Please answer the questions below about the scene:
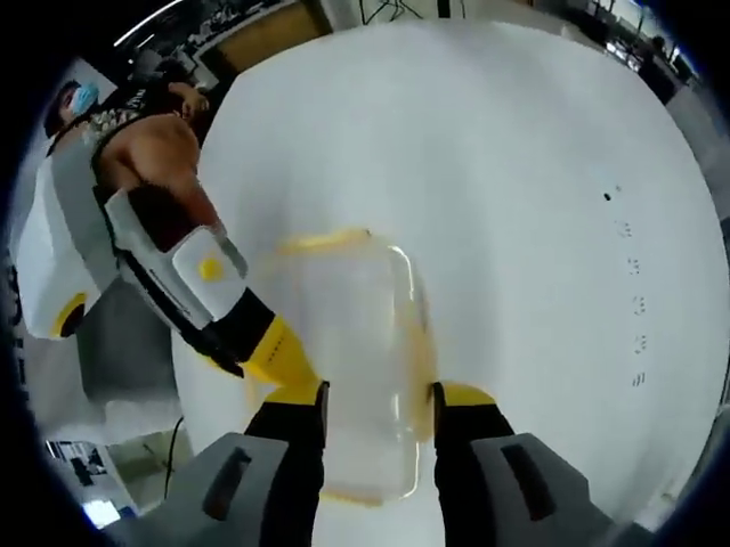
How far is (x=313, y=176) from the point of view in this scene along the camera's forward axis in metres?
0.239

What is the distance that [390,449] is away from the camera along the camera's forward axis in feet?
0.576

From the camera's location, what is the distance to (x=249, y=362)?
0.093m

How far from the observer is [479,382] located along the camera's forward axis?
17.2 cm

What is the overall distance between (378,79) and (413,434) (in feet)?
1.385

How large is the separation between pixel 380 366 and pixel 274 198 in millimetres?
208

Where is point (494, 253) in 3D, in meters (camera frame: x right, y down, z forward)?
(0.102, -0.020, 0.187)

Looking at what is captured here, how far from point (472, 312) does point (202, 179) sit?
1.368 feet

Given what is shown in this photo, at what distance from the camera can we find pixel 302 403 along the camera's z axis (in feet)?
0.257

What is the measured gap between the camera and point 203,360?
0.233 m

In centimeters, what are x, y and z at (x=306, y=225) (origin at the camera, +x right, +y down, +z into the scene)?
(-6.8, -5.2, 22.9)

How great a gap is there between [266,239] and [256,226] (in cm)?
2.6

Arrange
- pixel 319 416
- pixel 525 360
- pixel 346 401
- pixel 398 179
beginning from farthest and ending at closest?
1. pixel 398 179
2. pixel 346 401
3. pixel 525 360
4. pixel 319 416

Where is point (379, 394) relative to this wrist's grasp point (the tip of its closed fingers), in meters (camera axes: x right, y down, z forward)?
(-0.007, 0.044, 0.060)

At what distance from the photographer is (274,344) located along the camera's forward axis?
10.2 cm

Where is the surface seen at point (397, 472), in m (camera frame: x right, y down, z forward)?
(0.021, 0.181, 0.169)

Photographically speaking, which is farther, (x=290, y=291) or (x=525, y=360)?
(x=290, y=291)

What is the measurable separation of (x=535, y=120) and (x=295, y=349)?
338 mm

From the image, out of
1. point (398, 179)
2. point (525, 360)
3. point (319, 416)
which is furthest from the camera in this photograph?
point (398, 179)

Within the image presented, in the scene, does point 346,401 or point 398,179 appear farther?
point 398,179

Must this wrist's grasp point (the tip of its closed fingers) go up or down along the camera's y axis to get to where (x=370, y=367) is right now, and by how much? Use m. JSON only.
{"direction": "down", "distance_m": 0.020}

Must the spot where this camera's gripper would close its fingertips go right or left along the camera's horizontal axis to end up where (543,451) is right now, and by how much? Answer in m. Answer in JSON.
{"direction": "right", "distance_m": 0.040}

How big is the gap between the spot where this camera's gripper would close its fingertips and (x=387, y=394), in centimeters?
7.3

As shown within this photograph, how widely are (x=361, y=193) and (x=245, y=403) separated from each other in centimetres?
25.5

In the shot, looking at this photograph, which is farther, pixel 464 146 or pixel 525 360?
pixel 464 146

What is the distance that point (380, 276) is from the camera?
0.672 ft

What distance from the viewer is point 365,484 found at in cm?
17.2
